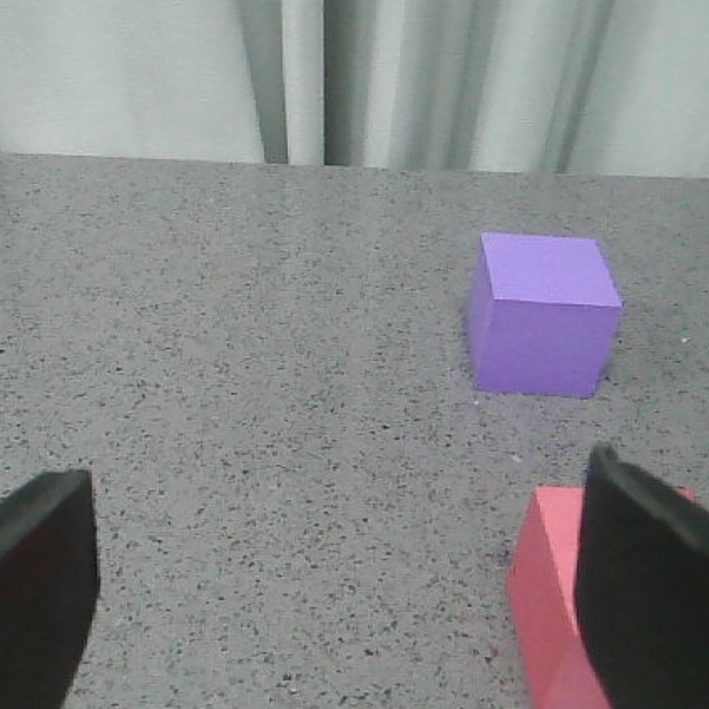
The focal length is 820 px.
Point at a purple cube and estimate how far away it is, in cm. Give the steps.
Location: (545, 306)
Opposite edges: (539, 393), (550, 236)
Size in the image = √((550 - 539)² + (393 - 236)²) = 157 px
Actual size ≈ 8.2 cm
Depth = focal length · actual size / size in the image = 820 · 8.2 / 157 = 42.8 cm
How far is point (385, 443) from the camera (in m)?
0.392
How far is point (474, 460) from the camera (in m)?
0.386
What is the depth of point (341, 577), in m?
0.333
